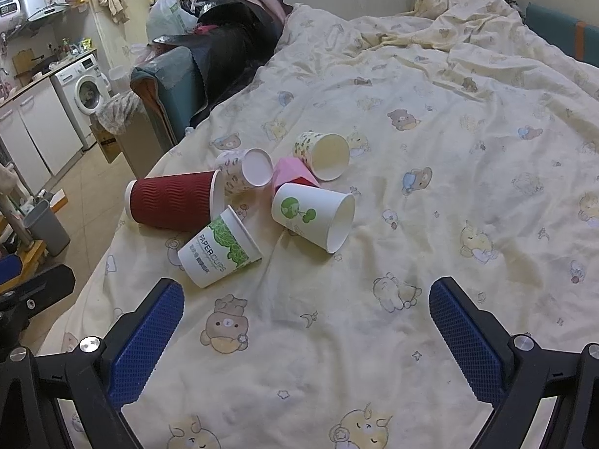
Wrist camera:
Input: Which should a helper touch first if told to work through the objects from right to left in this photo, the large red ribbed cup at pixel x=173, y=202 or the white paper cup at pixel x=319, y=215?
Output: the white paper cup
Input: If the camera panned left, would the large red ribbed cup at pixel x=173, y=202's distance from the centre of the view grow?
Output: no
